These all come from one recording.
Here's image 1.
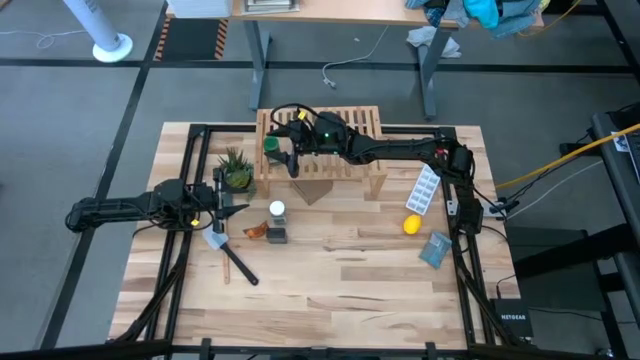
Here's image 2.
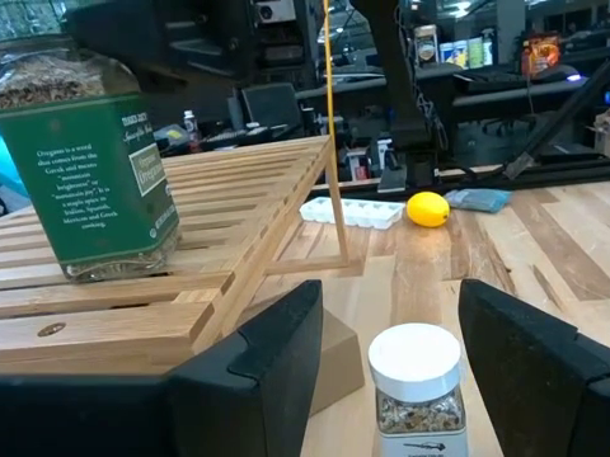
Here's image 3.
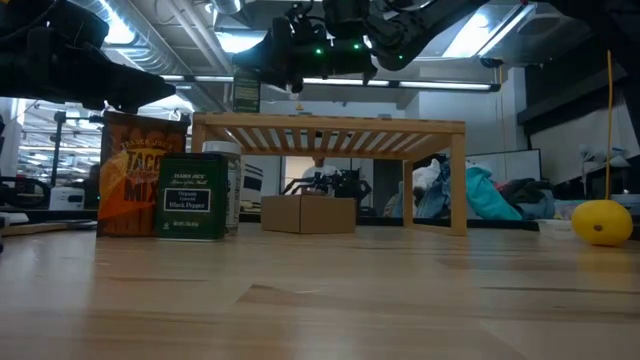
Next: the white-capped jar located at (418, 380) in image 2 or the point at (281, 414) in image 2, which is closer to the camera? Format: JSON {"estimate": "point at (281, 414) in image 2"}
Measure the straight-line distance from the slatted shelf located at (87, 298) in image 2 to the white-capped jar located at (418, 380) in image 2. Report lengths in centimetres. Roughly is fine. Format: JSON {"estimate_cm": 14}
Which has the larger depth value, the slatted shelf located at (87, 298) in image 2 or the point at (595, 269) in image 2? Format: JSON {"estimate": "point at (595, 269) in image 2"}
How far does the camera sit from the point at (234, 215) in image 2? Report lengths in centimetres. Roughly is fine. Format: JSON {"estimate_cm": 24}
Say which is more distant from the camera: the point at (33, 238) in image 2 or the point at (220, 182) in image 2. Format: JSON {"estimate": "point at (220, 182) in image 2"}
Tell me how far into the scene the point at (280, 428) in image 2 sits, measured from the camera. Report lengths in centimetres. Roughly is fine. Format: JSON {"estimate_cm": 7}
